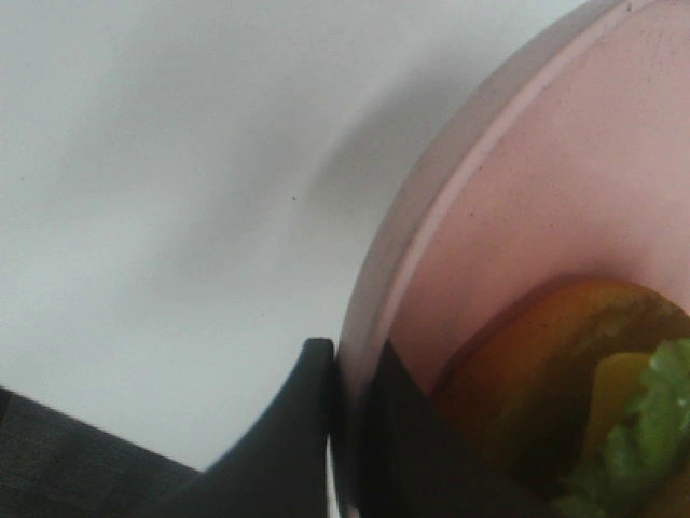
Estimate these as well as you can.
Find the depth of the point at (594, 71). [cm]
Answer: Estimated at 12.8 cm.
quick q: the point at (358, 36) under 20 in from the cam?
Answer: Yes.
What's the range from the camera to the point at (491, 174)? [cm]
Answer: About 13.1 cm.
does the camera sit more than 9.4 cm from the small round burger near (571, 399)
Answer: Yes.
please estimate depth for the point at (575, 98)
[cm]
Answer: 13.1 cm.
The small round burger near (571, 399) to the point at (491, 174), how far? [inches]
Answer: About 2.4 in apart.
